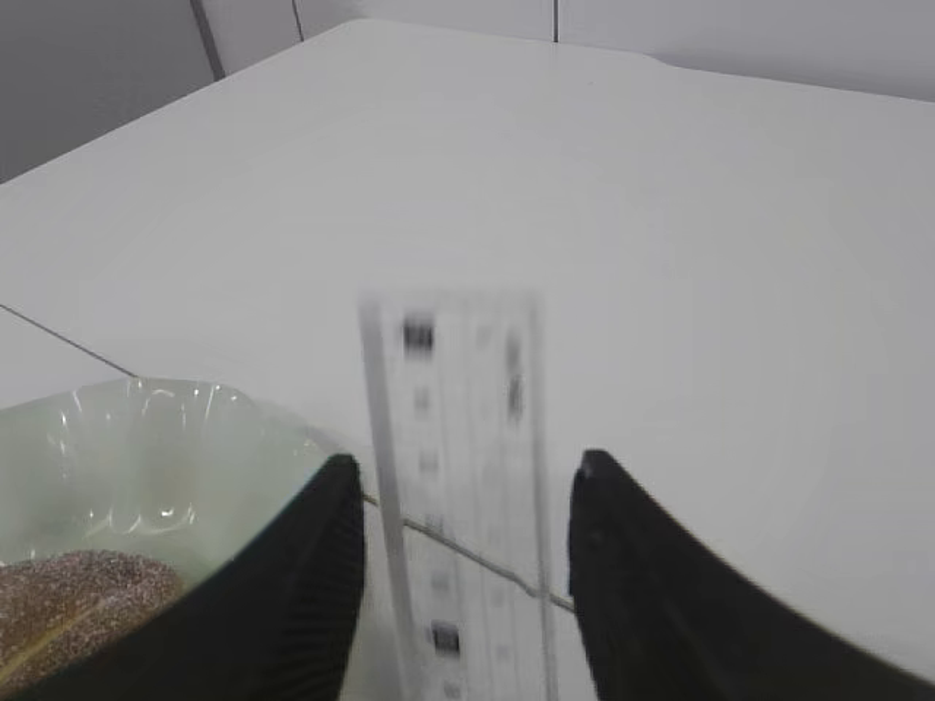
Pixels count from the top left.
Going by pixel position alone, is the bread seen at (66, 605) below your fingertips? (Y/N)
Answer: Y
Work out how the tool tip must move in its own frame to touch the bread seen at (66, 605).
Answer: Left: 13.4 centimeters, down: 11.6 centimeters and forward: 8.8 centimeters
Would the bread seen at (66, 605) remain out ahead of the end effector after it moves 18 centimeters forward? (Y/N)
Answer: N
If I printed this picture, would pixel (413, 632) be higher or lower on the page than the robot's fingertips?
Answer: Lower
